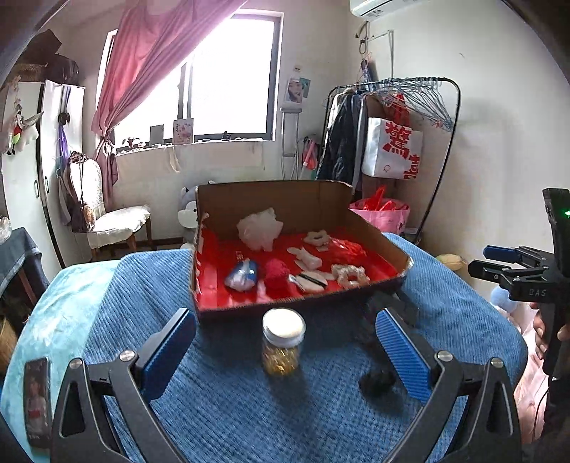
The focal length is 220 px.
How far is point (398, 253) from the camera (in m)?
0.370
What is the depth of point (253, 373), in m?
0.223
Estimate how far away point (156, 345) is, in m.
0.070
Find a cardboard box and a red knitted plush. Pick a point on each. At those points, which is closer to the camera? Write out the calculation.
Cardboard box: at (307, 206), depth: about 51.9 cm
Red knitted plush: at (276, 269), depth: about 35.3 cm
Compare the depths: 35.3 < 51.9
Closer: red knitted plush
